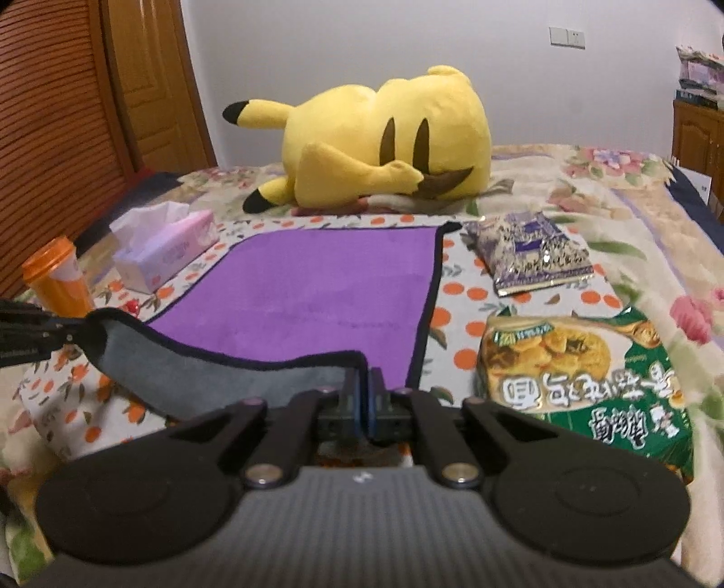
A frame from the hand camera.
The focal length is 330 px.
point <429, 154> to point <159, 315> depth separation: 14.1 cm
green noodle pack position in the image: <583, 370>
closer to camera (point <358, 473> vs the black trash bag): not visible
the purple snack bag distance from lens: 30.5 cm
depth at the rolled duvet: rolled duvet not visible
